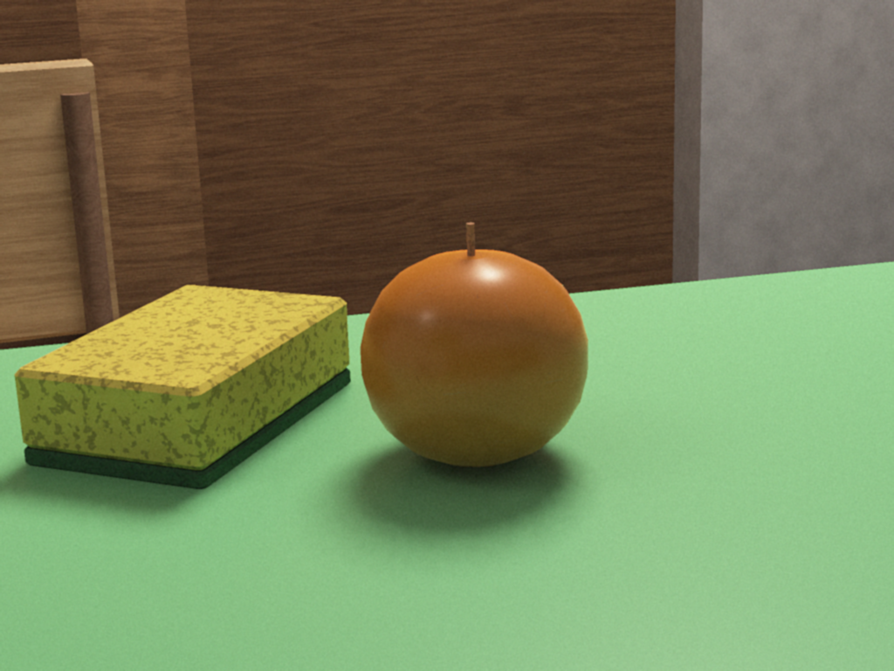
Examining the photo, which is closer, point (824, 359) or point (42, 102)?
point (824, 359)

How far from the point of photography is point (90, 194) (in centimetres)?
148.7

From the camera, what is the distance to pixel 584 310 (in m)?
0.644

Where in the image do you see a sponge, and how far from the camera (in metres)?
(183,384), 0.468 metres

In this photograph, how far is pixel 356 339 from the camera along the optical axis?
616mm

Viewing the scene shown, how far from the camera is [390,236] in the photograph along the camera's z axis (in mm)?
2754

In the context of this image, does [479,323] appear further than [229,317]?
No

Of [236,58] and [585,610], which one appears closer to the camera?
[585,610]

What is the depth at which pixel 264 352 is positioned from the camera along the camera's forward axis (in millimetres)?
501

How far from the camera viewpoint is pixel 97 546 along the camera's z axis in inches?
17.19

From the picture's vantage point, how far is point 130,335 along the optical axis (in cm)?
52.0

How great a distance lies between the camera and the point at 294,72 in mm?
2619

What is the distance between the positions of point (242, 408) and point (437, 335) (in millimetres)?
78

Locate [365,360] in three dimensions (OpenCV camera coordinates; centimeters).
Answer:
(-2.5, 0.8, 47.1)

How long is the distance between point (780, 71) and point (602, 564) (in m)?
2.449

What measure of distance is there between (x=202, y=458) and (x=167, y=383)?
1.01 inches

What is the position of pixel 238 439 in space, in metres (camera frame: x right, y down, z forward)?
(-0.067, 0.033, 0.489)

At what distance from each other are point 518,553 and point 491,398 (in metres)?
0.050
